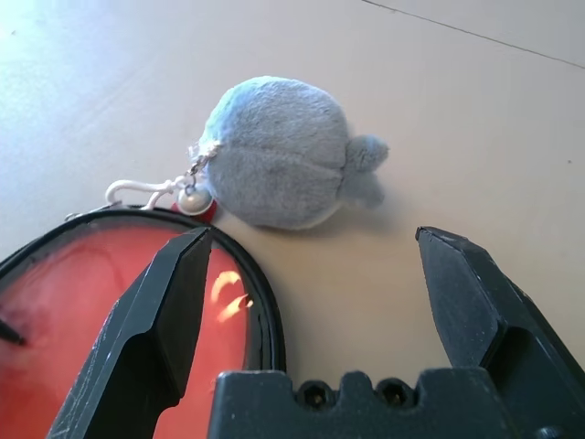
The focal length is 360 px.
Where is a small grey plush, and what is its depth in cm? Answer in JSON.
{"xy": [279, 165], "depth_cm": 17.0}
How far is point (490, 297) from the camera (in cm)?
7.9
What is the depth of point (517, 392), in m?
0.075
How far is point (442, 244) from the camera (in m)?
0.103
